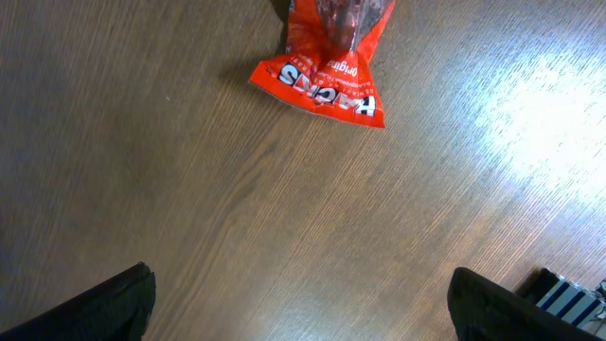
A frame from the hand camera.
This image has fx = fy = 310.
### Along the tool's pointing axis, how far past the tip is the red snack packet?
about 181 mm

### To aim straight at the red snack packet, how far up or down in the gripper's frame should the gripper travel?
up 37 mm

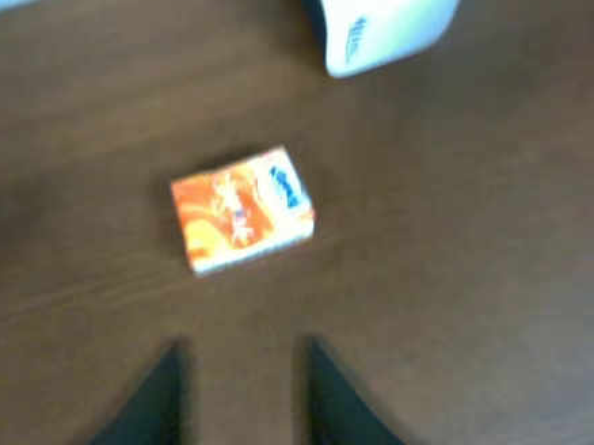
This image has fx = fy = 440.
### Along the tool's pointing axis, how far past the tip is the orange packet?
about 152 mm

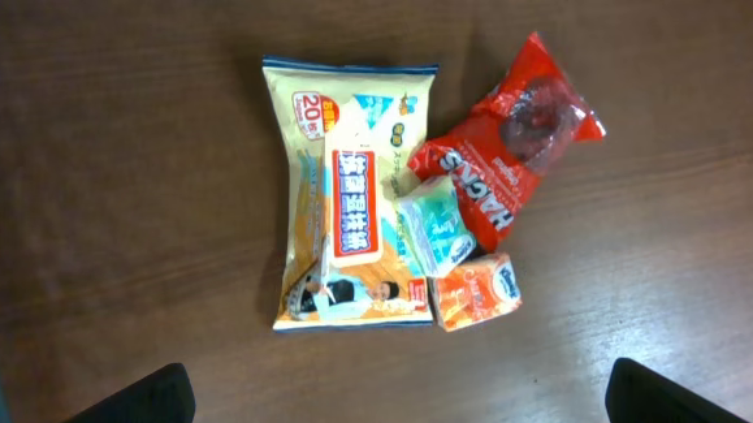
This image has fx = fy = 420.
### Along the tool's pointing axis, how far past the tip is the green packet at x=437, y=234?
about 236 mm

